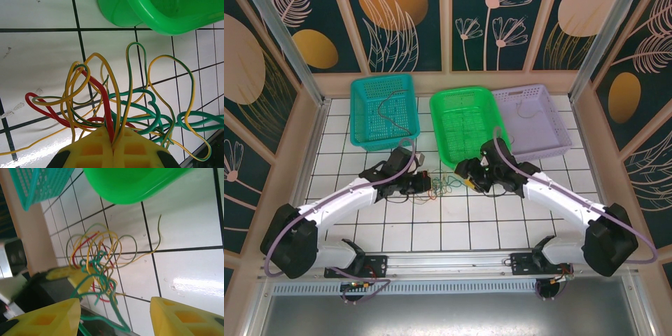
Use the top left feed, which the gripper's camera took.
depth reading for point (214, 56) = 15.5 in
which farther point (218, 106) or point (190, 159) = point (218, 106)
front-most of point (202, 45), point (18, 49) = point (18, 49)
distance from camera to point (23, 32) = 5.8 in
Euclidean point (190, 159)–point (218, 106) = 7.7 in
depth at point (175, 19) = 5.3 in
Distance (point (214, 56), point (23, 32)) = 18.3 in
